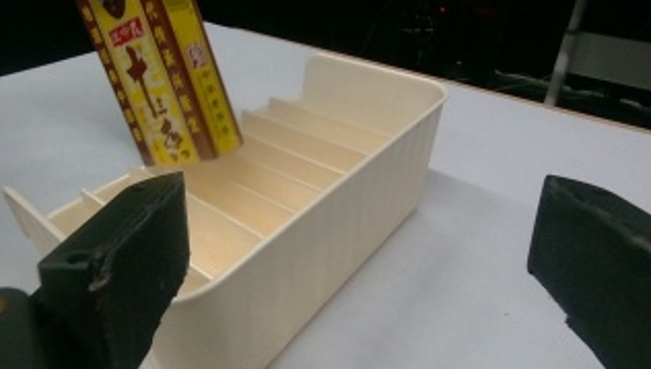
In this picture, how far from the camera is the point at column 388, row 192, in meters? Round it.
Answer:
0.26 m
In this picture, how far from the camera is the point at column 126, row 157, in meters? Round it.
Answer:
0.39 m
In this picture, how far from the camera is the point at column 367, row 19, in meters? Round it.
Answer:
1.75 m
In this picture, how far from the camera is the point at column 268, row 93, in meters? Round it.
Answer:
0.51 m
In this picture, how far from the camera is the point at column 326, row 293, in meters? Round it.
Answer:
0.24 m
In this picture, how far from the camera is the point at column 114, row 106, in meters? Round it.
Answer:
0.48 m
